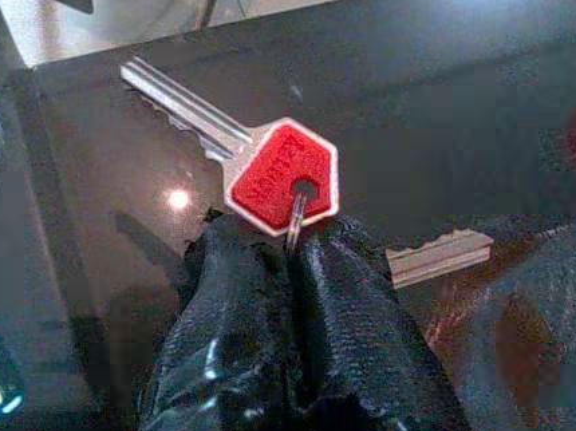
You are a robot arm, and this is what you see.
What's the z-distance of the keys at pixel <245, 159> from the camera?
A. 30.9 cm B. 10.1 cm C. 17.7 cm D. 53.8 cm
B
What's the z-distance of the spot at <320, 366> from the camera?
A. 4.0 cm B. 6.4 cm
B
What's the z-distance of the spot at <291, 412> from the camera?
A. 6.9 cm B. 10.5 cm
A
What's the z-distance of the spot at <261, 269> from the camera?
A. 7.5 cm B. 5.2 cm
A
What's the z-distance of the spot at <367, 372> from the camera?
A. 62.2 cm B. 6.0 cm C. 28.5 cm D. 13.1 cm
B
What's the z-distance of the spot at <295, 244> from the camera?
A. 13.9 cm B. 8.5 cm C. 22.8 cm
B
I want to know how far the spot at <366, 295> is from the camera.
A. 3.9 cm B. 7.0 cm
B
